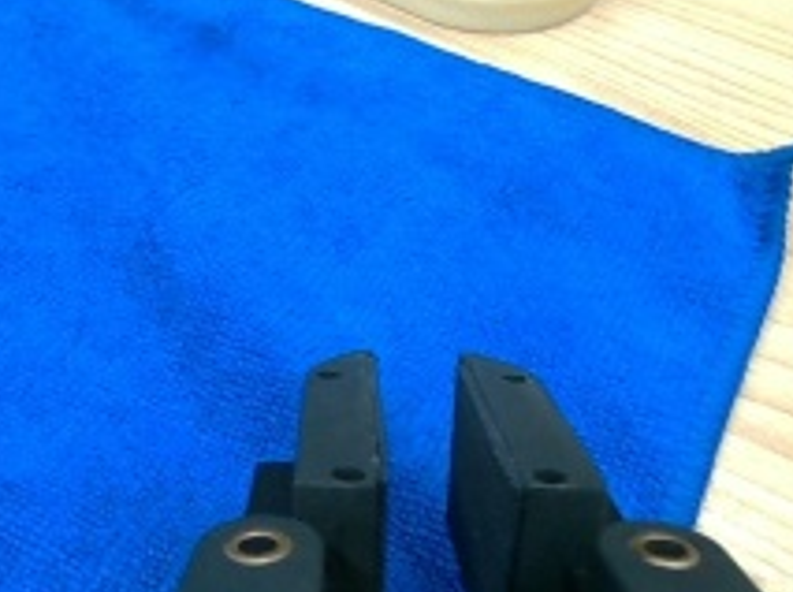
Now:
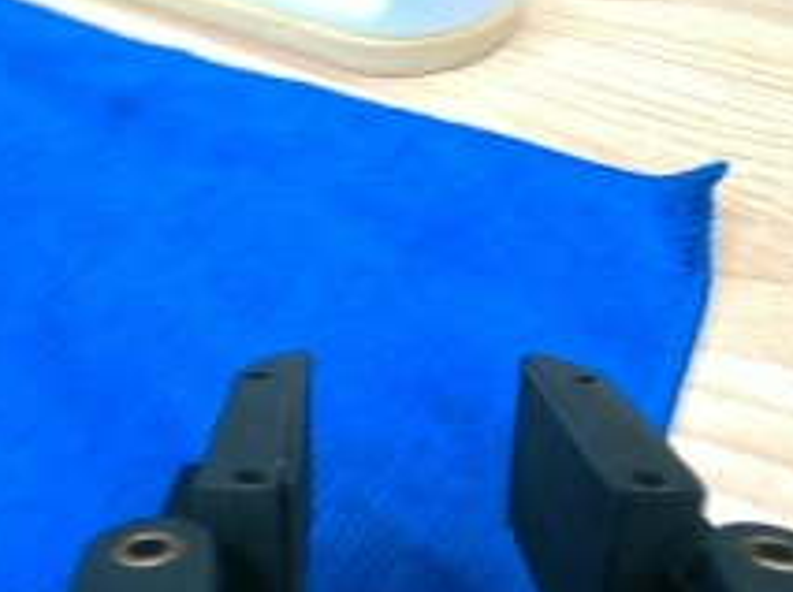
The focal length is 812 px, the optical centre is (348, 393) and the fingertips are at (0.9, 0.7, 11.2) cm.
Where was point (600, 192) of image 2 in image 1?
[679, 164]
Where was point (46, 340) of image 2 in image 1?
[141, 256]
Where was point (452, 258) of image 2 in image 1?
[534, 214]
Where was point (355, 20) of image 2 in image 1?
out of view
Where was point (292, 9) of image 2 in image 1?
out of view
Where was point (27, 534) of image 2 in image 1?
[122, 439]
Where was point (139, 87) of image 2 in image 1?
[227, 19]
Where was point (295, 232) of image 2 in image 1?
[383, 175]
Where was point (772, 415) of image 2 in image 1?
out of view
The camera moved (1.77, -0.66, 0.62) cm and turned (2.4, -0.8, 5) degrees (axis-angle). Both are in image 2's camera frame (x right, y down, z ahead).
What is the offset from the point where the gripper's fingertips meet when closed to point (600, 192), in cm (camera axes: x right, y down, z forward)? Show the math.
Match in image 1: (679, 164)
Lens distortion: small
Corrected for the turn = (679, 164) rotated by (-2.4, 0.8, -5) degrees = (669, 171)
Disparity in x = 669 − 600 = 69 px
Pixels from centre = 669 − 348 = 321 px
Depth = (focal length × move right − pixels from centre × move ahead) / disparity = (812 × 1.77 − 321 × 0.62) / 69 = (1437.24 − 199.02) / 69 = 1238.22 / 69 = 17.9 cm
Right of the camera = (x − centre x) × depth / focal length = (600 − 348) × 17.9 / 812 = 5.6 cm
Down from the camera = (y − centre y) × depth / focal length = (192 − 393) × 17.9 / 812 = -4.4 cm
Offset = (right, down, depth) − fingertips = (5.6, -4.4, 17.9) − (0.9, 0.7, 11.2) = (4.7, -5.1, 6.7) cm
Between the fingers? no
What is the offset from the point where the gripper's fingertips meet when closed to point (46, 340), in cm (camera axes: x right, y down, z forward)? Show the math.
Match in image 1: (141, 256)
Lens distortion: small
Corrected for the turn = (141, 256) rotated by (-2.4, 0.8, -5) degrees = (145, 309)
Disparity in x = 145 − 46 = 99 px
Pixels from centre = 145 − 348 = -203 px
Depth = (focal length × move right − pixels from centre × move ahead) / disparity = (812 × 1.77 − (-203) × 0.62) / 99 = (1437.24 − (-125.86)) / 99 = 1563.1 / 99 = 15.8 cm
Right of the camera = (x − centre x) × depth / focal length = (46 − 348) × 15.8 / 812 = -5.9 cm
Down from the camera = (y − centre y) × depth / focal length = (340 − 393) × 15.8 / 812 = -1.0 cm
Offset = (right, down, depth) − fingertips = (-5.9, -1.0, 15.8) − (0.9, 0.7, 11.2) = (-6.8, -1.7, 4.6) cm
Between the fingers? no
